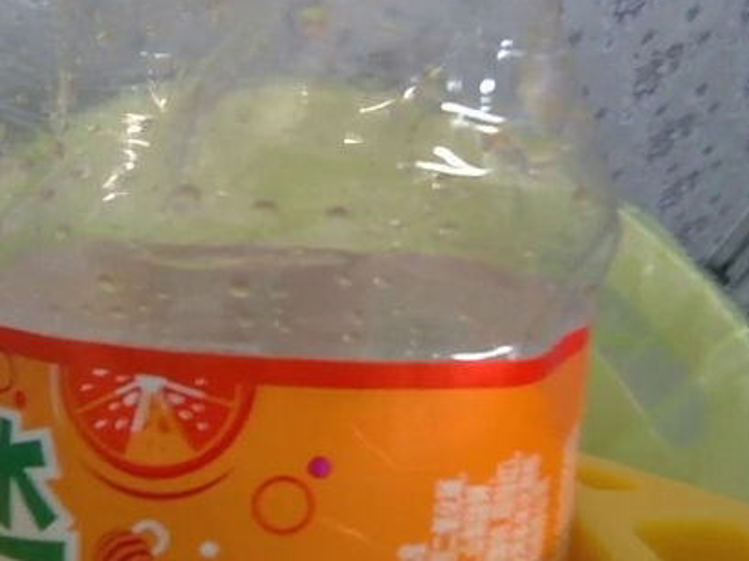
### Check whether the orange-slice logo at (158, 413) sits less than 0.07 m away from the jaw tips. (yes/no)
yes

